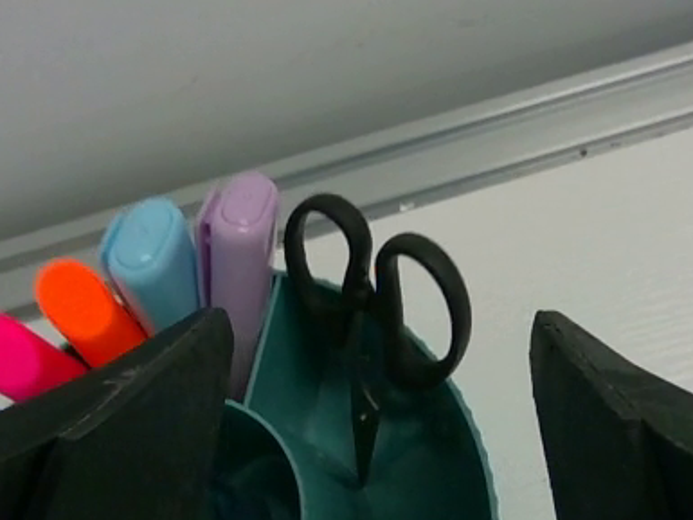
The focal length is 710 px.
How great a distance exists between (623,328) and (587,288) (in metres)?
0.022

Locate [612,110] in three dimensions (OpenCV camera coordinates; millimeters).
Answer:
(131, -73, 335)

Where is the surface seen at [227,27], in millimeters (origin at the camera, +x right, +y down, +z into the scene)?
(-51, -101, 309)

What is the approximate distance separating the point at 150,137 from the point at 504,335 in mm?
199

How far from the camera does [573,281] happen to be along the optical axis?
287mm

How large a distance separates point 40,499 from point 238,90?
28.6 cm

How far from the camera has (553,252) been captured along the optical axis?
294 millimetres

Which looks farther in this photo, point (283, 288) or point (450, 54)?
point (450, 54)

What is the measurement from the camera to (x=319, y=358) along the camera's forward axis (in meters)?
0.226

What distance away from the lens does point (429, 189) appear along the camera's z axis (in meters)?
0.333

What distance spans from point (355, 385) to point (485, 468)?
0.152ft

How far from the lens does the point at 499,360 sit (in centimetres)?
28.1

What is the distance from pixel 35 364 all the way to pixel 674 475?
140 millimetres

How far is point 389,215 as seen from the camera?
329 millimetres

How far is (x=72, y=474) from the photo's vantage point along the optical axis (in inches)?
3.36

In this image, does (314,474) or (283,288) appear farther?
(283,288)

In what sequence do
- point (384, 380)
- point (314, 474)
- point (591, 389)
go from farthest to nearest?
point (384, 380)
point (314, 474)
point (591, 389)

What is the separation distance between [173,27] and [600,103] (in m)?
0.203

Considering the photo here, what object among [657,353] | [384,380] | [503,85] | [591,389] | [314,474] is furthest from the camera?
[503,85]

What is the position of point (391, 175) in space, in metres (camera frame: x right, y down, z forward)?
(0.022, -0.041, 0.343)

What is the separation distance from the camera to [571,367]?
113 mm

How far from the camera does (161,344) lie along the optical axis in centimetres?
12.5

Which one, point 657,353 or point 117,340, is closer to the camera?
point 117,340
